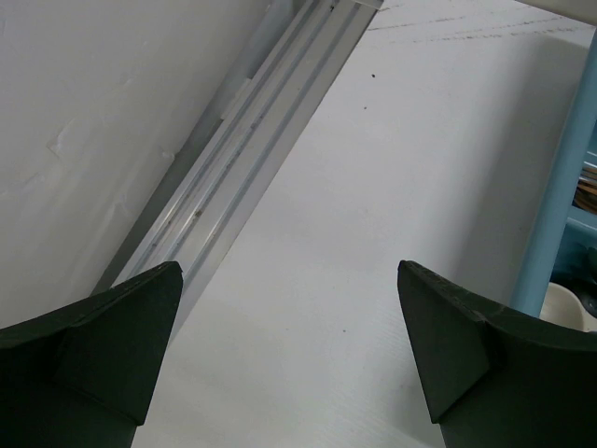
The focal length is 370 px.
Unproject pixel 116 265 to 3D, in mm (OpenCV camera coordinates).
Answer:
(-213, 42, 418)

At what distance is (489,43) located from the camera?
436 mm

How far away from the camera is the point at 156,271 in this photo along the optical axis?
0.130 m

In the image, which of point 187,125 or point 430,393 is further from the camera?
point 187,125

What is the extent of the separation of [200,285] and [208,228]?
0.062 meters

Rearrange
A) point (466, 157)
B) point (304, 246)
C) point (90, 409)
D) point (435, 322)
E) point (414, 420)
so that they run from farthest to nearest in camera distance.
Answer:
1. point (466, 157)
2. point (304, 246)
3. point (414, 420)
4. point (435, 322)
5. point (90, 409)

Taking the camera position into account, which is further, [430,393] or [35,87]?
[35,87]

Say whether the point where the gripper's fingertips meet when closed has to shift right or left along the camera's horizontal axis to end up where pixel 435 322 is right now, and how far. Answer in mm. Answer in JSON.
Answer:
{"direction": "right", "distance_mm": 46}

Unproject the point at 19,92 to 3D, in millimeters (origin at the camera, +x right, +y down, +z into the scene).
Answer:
(-196, -95, 251)

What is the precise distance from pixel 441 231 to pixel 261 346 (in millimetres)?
204

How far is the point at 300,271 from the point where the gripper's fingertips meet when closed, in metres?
0.201

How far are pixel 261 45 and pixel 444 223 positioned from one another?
0.398m

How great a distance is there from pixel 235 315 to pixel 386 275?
0.479ft

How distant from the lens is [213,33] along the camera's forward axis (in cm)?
43.9

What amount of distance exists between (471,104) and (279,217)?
0.828ft

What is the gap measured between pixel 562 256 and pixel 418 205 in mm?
131

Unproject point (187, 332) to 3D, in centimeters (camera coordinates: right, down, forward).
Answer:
(-10.5, 9.5, 33.3)

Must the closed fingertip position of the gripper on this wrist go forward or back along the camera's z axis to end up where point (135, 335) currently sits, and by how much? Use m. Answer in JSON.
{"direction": "back", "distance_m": 0.039}

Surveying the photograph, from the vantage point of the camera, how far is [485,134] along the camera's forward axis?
39.3cm

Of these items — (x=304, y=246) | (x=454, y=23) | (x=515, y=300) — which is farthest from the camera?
(x=454, y=23)

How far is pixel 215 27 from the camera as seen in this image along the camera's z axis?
17.25 inches

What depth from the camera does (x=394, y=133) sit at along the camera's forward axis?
1.302ft

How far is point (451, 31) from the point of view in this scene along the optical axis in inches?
17.51

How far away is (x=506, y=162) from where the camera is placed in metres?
0.381

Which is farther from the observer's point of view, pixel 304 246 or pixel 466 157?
pixel 466 157

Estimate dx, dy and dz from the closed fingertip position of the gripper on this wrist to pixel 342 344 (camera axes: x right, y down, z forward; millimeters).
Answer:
(43, 87, 176)

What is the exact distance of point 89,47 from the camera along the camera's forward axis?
287mm
